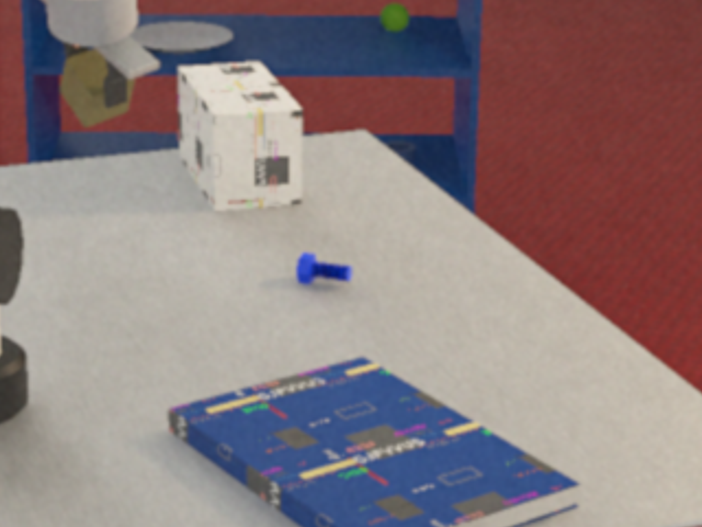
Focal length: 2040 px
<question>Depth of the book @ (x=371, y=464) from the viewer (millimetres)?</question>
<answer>It's about 1117 mm away.</answer>
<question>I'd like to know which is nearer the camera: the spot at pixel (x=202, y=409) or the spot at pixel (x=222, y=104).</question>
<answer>I'd say the spot at pixel (x=202, y=409).</answer>
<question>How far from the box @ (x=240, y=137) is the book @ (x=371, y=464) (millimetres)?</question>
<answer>Roughly 462 mm in a straight line.</answer>
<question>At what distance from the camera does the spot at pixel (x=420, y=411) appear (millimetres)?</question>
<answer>The spot at pixel (x=420, y=411) sits about 1181 mm away.</answer>
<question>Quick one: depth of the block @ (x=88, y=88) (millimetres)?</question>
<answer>The depth is 1412 mm.</answer>
